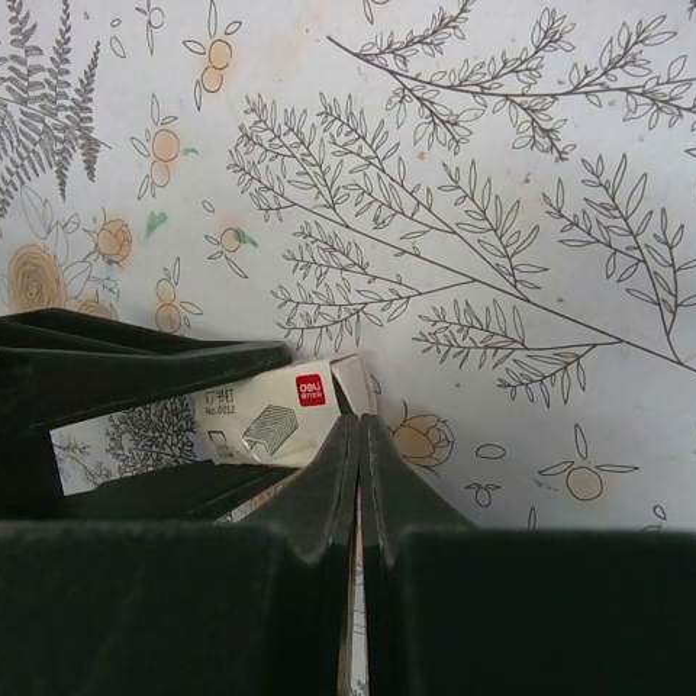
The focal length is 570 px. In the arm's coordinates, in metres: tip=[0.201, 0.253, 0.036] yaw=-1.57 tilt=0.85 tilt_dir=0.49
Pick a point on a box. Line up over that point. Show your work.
Box: at (273, 416)
Going straight down, the gripper lands at: (399, 408)
Error right in the picture ≈ -0.029 m
Error up in the picture ≈ -0.001 m
Picture right, in the arm's axes = (cos(yaw), sin(yaw)) = (cos(-1.57), sin(-1.57)) = (0.001, -1.000)
Picture up, in the arm's axes = (-sin(yaw), cos(yaw)) = (1.000, 0.001)
Move = error right × picture right + error up × picture up = -0.029 × (0.001, -1.000) + (-0.001) × (1.000, 0.001) = (-0.001, 0.029) m
Target = tip + move = (0.201, 0.253) + (-0.001, 0.029) = (0.200, 0.282) m
Length of the move = √((-0.001)² + 0.029²) = 0.029 m
Already lined up (within 0.02 m)? 0.029 ≥ 0.02, so no
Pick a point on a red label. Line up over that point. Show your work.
Red label: at (312, 395)
Going straight down, the gripper lands at: (399, 408)
Error right in the picture ≈ -0.014 m
Error up in the picture ≈ 0.007 m
Picture right, in the arm's axes = (cos(yaw), sin(yaw)) = (cos(-1.57), sin(-1.57)) = (0.001, -1.000)
Picture up, in the arm's axes = (-sin(yaw), cos(yaw)) = (1.000, 0.001)
Move = error right × picture right + error up × picture up = -0.014 × (0.001, -1.000) + 0.007 × (1.000, 0.001) = (0.007, 0.014) m
Target = tip + move = (0.201, 0.253) + (0.007, 0.014) = (0.208, 0.267) m
Length of the move = √(0.007² + 0.014²) = 0.016 m
Already lined up (within 0.02 m)? 0.016 < 0.02, so yes
